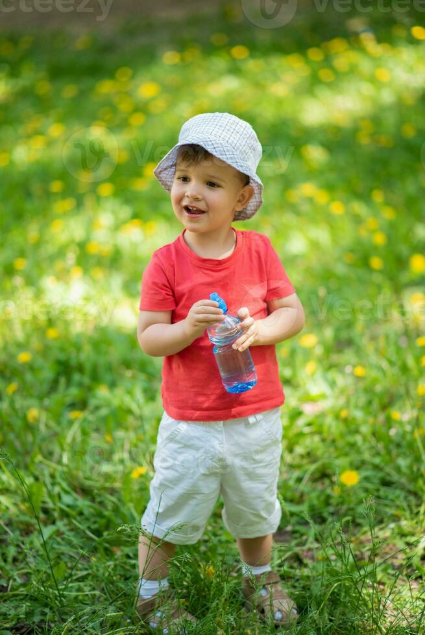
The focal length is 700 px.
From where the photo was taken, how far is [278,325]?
5.83 ft

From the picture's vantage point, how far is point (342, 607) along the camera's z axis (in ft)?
5.81

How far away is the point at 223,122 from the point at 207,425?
74 centimetres

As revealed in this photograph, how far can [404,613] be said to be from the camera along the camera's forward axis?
1.80 m

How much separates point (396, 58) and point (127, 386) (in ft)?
13.8

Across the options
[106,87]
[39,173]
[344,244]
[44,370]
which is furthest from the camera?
[106,87]

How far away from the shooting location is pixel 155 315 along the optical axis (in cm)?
174

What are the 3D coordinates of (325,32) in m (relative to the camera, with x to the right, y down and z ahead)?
(1.07, -2.71, 6.69)

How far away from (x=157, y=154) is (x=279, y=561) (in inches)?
130

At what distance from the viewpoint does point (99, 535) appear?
223cm

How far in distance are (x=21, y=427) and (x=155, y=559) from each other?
0.92m

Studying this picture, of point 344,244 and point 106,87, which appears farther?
point 106,87

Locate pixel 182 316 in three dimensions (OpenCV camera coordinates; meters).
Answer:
(-0.08, 0.00, 1.75)

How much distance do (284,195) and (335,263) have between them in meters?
0.88

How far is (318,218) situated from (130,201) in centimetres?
121

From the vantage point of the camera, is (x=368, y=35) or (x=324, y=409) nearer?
(x=324, y=409)

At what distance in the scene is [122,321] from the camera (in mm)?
3301

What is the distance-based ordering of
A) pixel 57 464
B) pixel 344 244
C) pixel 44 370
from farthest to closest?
pixel 344 244
pixel 44 370
pixel 57 464

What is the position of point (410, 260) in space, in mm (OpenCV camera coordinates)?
(1007, -292, 3576)

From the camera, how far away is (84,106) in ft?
19.2

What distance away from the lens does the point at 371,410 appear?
2619 mm

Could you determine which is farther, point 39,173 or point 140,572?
point 39,173

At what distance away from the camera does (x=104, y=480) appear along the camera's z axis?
243 cm
